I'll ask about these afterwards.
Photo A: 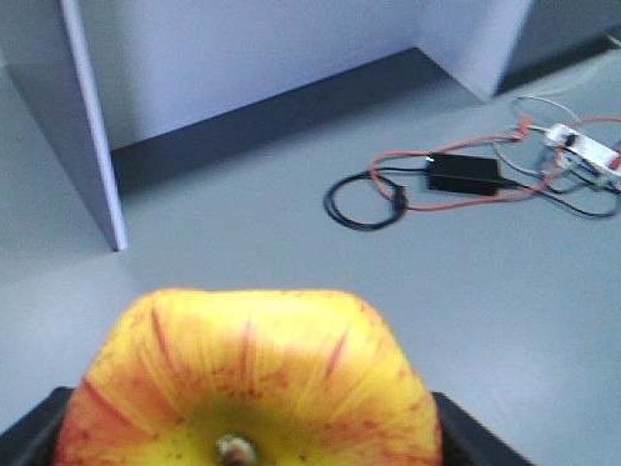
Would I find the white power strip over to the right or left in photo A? right
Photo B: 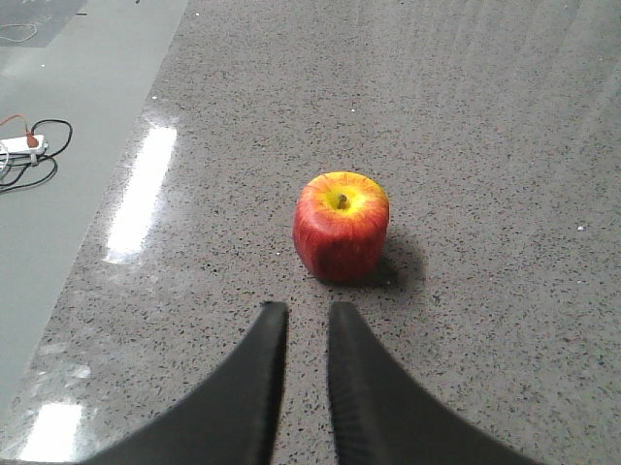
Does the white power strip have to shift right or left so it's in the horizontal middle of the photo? right
